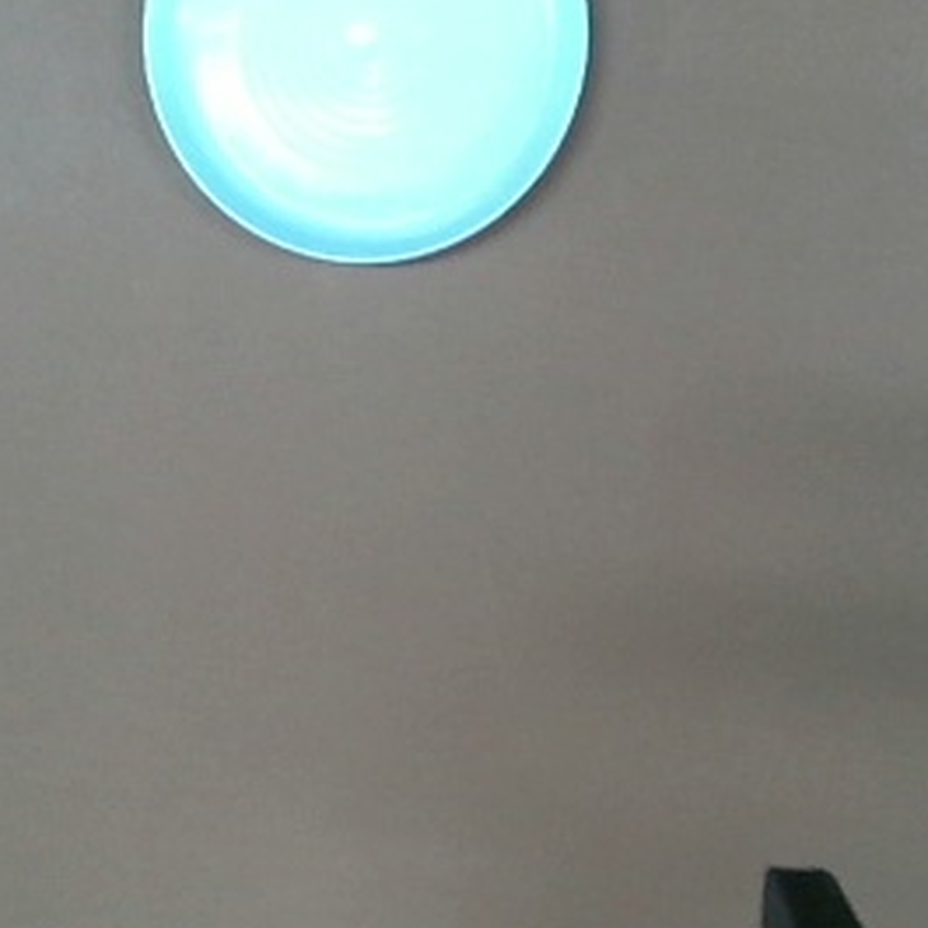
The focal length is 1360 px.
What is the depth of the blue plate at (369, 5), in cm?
56.7
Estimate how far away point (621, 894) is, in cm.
62.6
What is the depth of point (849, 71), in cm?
56.6
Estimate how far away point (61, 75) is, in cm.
58.8
